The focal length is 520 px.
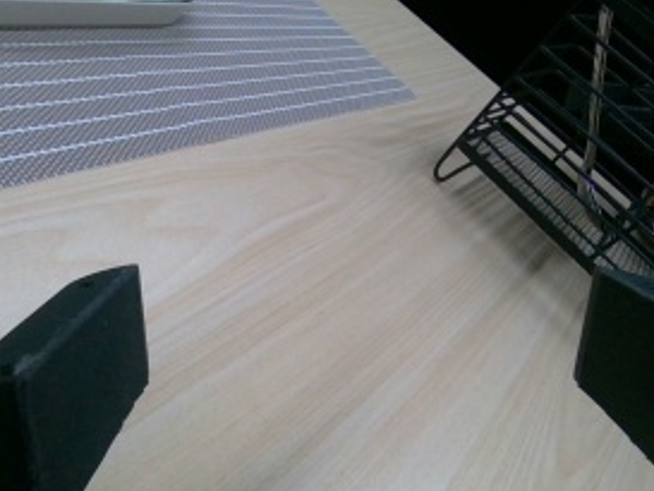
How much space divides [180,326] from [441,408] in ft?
0.35

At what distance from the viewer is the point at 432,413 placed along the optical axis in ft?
0.66

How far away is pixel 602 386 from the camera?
9.1 cm

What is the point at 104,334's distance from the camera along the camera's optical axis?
78mm

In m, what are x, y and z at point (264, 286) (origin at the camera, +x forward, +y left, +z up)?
(0.203, 0.024, -0.016)

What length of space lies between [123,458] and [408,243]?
6.87 inches

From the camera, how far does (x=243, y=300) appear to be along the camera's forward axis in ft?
0.63

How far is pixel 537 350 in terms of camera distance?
26.3 centimetres

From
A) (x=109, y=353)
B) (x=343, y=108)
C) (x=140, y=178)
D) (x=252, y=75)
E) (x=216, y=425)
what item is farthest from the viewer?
(x=343, y=108)

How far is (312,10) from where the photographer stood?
0.42 meters

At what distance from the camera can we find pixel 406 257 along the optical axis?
10.28 inches

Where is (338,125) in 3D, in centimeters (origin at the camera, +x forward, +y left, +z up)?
(31.7, -0.7, 7.2)

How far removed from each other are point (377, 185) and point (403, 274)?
0.208 ft

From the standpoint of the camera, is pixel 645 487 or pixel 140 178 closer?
pixel 140 178

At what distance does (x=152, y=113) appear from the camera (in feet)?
0.78

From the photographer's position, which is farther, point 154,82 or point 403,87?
point 403,87

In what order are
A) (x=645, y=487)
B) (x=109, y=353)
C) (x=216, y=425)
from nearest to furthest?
(x=109, y=353), (x=216, y=425), (x=645, y=487)

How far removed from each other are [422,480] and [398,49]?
1.254 feet

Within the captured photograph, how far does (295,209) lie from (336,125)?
93 millimetres

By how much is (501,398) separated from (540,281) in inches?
4.27

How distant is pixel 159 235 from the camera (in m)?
0.20

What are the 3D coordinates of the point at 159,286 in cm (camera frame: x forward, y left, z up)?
(18.0, 5.8, -1.4)
